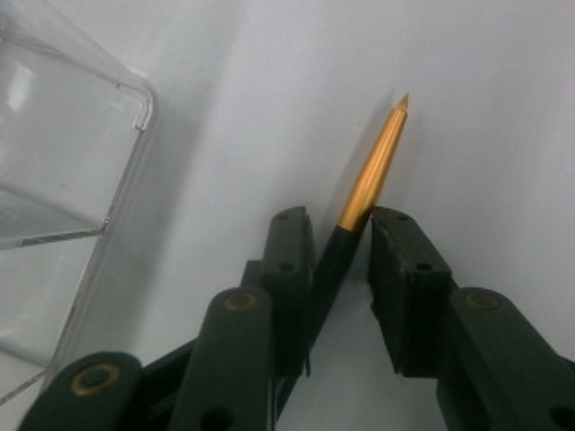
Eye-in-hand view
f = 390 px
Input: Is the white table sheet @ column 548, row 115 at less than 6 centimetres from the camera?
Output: No.
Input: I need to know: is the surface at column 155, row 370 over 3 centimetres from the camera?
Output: Yes.
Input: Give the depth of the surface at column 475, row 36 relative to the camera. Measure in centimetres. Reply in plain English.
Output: As far as I can tell, the surface at column 475, row 36 is 11.1 centimetres from the camera.
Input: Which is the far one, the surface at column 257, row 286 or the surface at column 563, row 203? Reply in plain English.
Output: Measured from the camera, the farther of the surface at column 257, row 286 and the surface at column 563, row 203 is the surface at column 563, row 203.
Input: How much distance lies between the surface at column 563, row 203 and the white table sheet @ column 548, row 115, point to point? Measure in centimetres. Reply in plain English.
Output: Going straight from the surface at column 563, row 203 to the white table sheet @ column 548, row 115 covers 2.7 centimetres.
